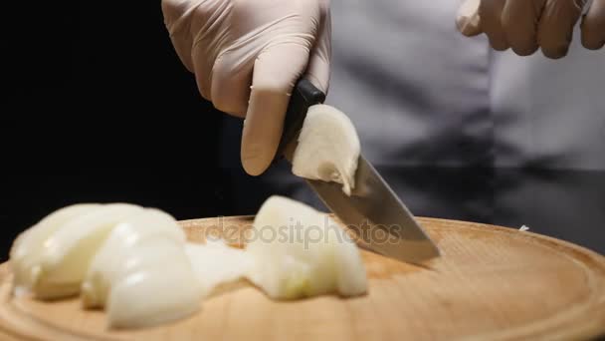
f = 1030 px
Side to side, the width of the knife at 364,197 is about 39 mm.
